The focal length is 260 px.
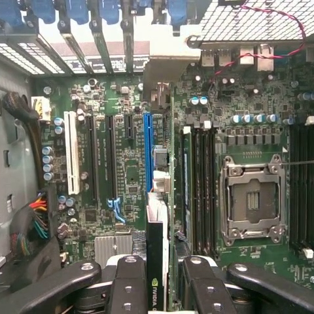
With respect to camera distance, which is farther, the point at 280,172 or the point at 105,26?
the point at 280,172

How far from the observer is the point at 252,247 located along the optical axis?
299 mm

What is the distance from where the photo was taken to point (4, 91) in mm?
212

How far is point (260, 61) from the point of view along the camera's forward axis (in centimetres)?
25.8

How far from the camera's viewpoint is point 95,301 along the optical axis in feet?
0.305

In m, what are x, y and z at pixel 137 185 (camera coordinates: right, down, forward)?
(-0.022, 0.031, 0.283)

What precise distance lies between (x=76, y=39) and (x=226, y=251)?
0.860 ft

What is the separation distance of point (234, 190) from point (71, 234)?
18.7 cm

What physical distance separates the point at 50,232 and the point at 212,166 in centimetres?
18.3

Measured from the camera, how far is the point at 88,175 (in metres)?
0.276

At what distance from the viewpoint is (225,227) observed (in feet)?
0.953

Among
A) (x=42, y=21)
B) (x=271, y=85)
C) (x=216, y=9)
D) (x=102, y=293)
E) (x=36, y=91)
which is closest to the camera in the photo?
(x=102, y=293)

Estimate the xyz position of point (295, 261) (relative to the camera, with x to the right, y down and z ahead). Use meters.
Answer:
(0.163, 0.124, 0.305)

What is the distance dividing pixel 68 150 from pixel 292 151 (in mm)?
247

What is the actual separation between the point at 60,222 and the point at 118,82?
164 millimetres

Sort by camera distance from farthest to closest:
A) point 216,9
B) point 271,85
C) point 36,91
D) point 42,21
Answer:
1. point 271,85
2. point 36,91
3. point 216,9
4. point 42,21

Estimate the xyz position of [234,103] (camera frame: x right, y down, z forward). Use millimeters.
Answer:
(84, -59, 287)

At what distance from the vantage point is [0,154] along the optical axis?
20.4 centimetres

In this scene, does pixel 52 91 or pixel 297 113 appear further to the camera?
pixel 297 113

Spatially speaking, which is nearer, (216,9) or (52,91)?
(216,9)

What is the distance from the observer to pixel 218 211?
29.0 centimetres

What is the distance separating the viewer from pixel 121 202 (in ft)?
0.926

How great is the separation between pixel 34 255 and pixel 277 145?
10.58 inches
